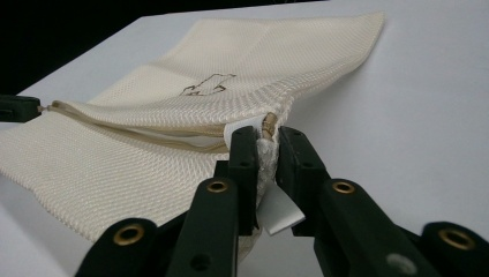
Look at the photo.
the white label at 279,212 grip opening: 0.5 inches
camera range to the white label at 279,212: 3.1 inches
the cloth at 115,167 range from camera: 7.5 inches
